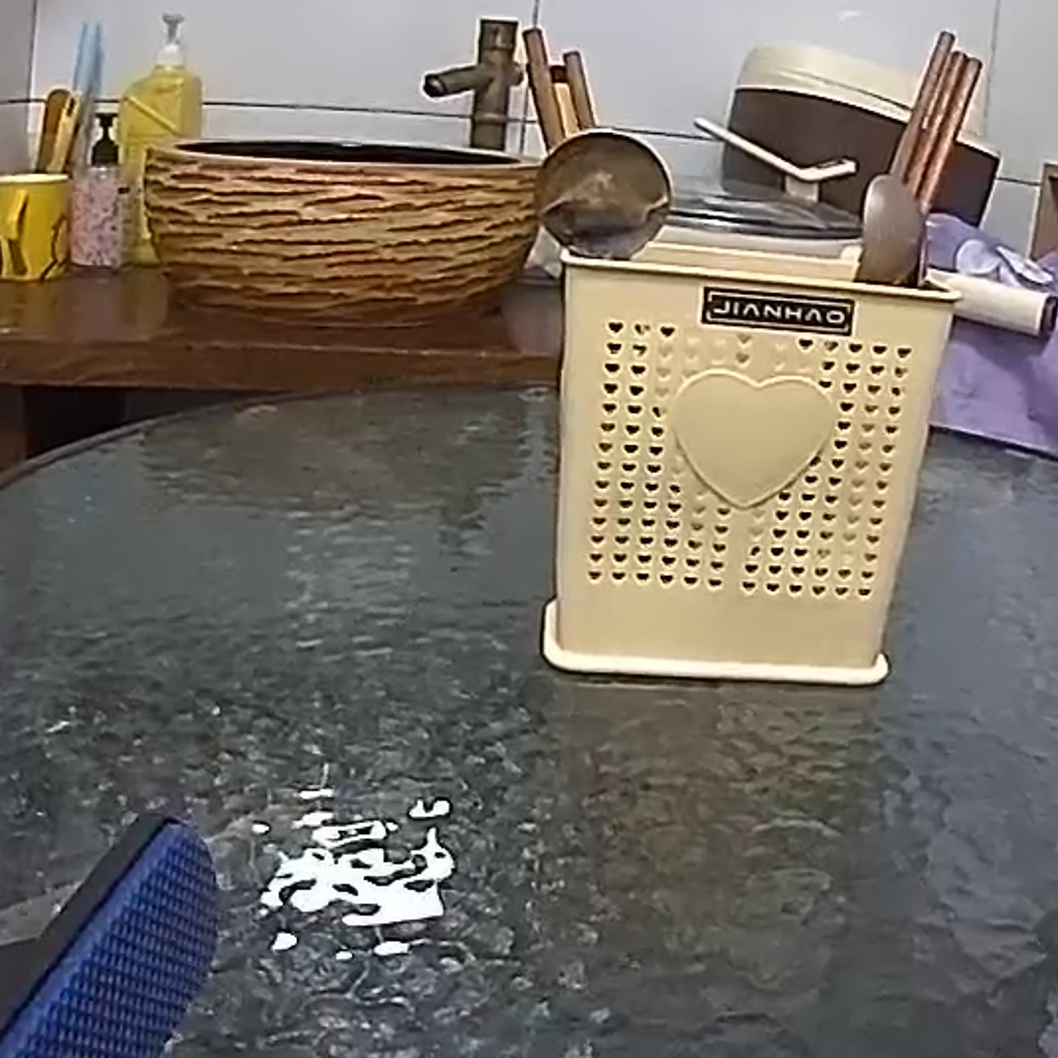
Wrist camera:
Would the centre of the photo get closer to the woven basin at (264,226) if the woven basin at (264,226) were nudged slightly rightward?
yes
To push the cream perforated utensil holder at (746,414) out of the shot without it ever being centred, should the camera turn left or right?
left
